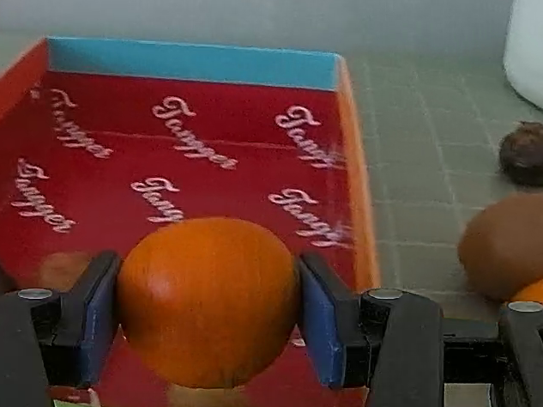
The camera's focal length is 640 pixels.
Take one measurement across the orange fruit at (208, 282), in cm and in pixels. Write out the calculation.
Real size ≈ 3.6 cm
Endpoints: (208, 217), (208, 387)
Size in pixels = 387 - 217 = 170 px
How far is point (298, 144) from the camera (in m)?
0.36
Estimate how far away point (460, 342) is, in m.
0.09
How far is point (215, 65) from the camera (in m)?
0.35
